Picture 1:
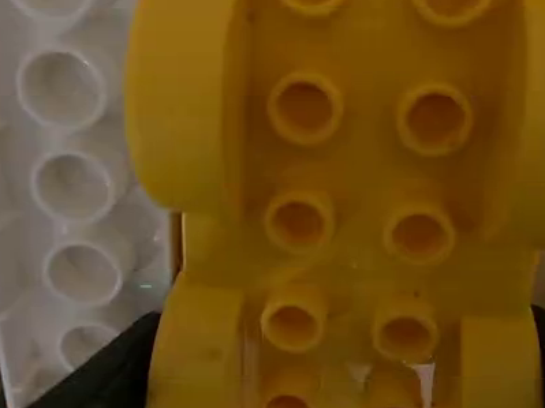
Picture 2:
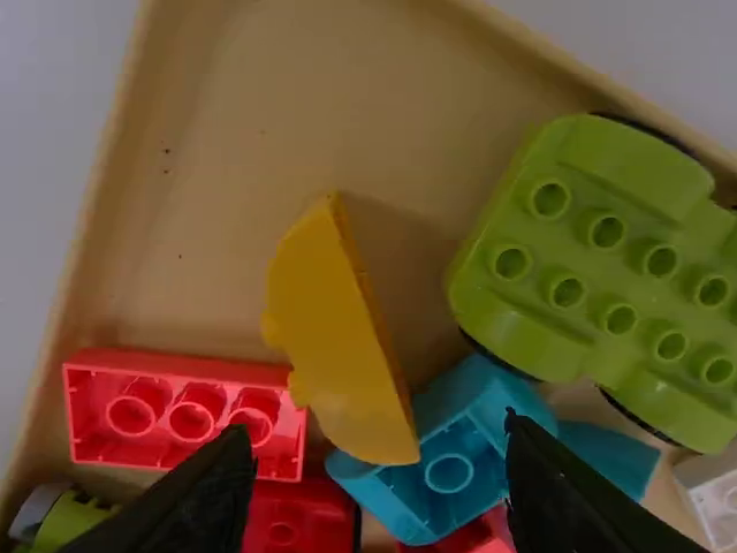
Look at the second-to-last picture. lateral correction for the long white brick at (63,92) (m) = left by 0.043
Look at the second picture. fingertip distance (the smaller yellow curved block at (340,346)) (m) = 0.022
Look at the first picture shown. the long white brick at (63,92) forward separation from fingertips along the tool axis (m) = 0.007
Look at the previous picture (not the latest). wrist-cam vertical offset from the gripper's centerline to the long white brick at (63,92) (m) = up by 0.044
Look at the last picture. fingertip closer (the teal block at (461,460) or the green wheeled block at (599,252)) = teal block
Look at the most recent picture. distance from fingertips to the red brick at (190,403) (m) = 0.057
